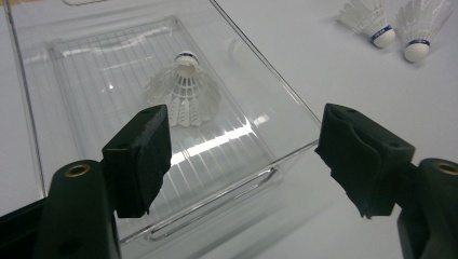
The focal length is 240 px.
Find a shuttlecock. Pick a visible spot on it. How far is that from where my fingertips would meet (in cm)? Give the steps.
Where the fingertips would meet: at (239, 119), depth ≈ 10.8 cm
Shuttlecock: at (184, 92), depth ≈ 23.9 cm
Forward = object depth - fingertip depth = 23.9 - 10.8 = 13.1 cm
Right of the fingertips ≈ -5.1 cm
Down from the fingertips ≈ -3.4 cm
Straight-line distance = √(forward² + right² + down²) = √(13.1² + (-5.1)² + (-3.4)²) = 14.5 cm
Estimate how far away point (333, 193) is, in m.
0.209
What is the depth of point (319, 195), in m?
0.207
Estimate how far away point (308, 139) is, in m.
0.236
